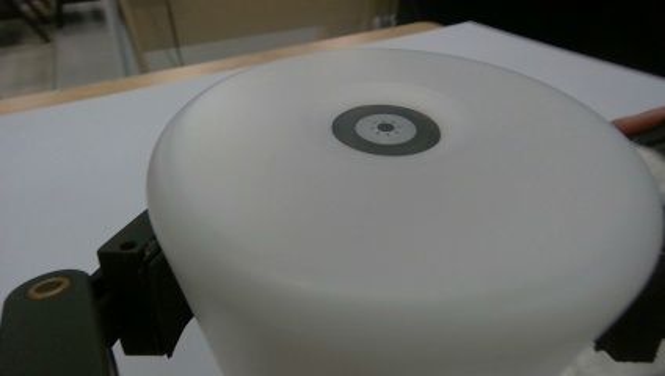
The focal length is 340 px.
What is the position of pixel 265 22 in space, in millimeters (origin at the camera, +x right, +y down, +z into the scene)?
(-311, -773, 1582)

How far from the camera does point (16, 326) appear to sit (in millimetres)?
57

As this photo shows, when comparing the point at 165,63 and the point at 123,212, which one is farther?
the point at 165,63

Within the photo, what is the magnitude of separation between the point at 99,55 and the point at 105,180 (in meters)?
2.615

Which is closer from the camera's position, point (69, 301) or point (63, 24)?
point (69, 301)

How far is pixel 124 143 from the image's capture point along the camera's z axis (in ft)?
0.901

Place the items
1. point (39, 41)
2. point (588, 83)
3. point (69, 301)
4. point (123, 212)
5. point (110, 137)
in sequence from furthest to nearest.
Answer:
point (39, 41) → point (588, 83) → point (110, 137) → point (123, 212) → point (69, 301)

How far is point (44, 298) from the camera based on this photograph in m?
0.063

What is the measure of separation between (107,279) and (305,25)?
1829 millimetres

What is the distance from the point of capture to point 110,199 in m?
0.225

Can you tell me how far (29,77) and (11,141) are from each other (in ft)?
7.751

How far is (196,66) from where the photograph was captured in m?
0.443

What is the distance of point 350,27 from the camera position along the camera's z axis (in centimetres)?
184.7

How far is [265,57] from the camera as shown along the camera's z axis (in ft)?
1.544

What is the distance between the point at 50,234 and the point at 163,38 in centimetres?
146.6

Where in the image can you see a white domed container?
(406, 227)

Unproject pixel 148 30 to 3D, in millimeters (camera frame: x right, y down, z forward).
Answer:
(-749, -641, 1371)

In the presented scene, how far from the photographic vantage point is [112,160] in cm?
25.8
